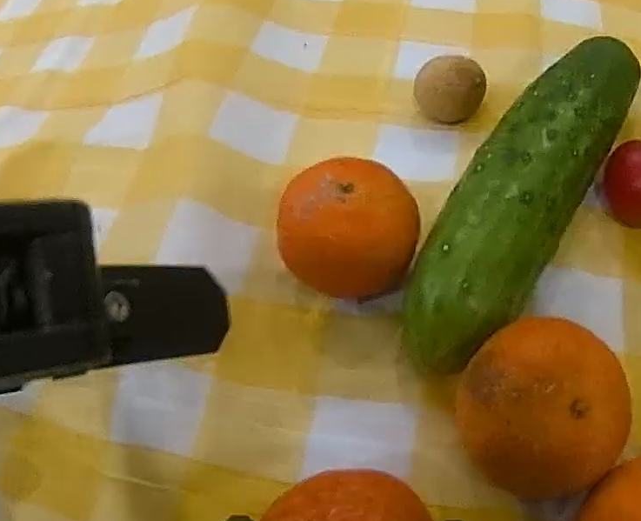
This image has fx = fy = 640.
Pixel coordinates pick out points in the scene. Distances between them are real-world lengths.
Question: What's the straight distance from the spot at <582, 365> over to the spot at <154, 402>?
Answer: around 121 millimetres

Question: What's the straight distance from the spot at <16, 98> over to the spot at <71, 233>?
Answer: around 259 millimetres

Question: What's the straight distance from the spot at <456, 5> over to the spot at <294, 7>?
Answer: around 75 millimetres

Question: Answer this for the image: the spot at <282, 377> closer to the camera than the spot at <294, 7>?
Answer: yes

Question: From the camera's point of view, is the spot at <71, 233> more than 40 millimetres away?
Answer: yes

